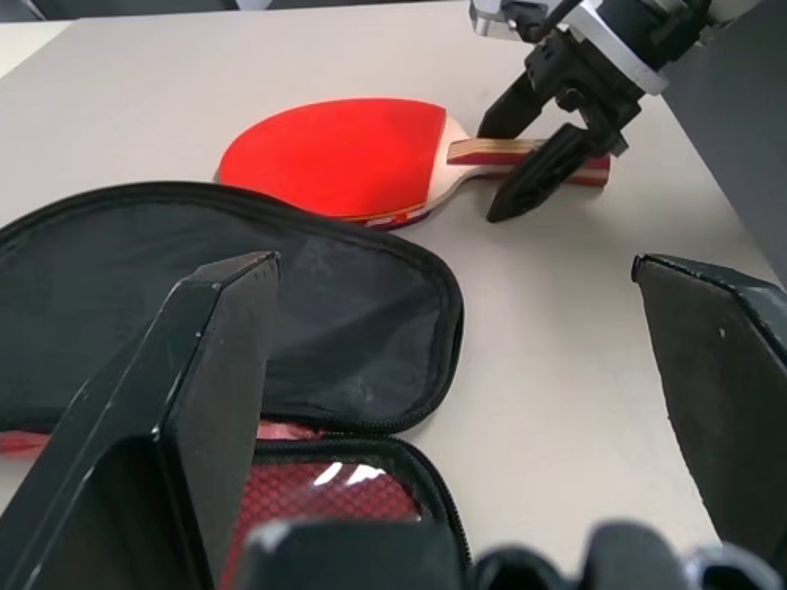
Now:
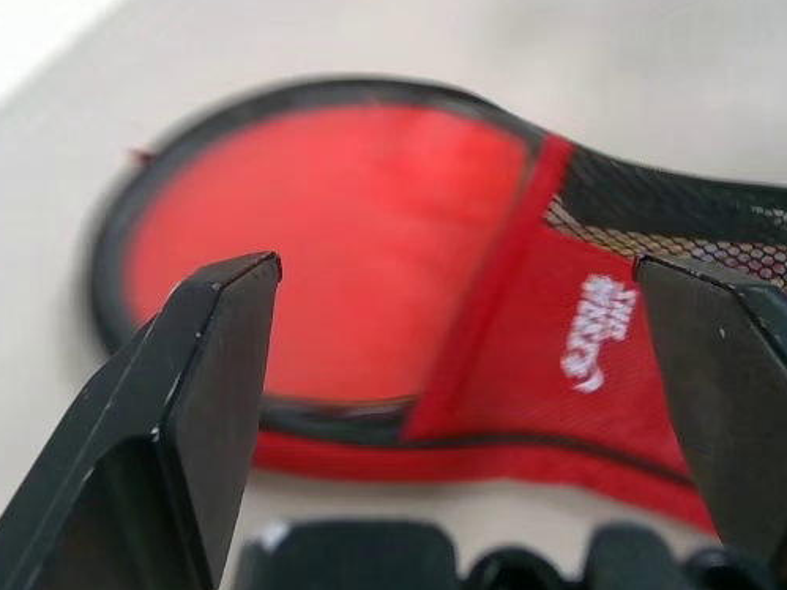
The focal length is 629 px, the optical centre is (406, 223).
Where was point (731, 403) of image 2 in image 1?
on the gripper
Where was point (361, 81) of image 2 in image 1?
[147, 190]
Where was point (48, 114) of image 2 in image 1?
out of view
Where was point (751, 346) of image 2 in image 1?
on the gripper
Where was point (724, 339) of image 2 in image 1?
on the gripper
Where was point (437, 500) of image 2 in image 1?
hidden
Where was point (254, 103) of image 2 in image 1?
[57, 214]
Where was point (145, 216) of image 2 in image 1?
out of view
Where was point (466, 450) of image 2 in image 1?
hidden
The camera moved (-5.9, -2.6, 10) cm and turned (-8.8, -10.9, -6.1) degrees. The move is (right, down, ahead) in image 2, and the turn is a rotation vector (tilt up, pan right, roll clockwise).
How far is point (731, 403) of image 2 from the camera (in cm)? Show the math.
Same point in image 1: it moves with the camera, so can't triangulate
Depth by eye ≈ 7.5 cm
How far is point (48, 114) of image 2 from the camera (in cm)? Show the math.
Same point in image 1: out of view, so can't triangulate
Depth by eye ≈ 35.2 cm
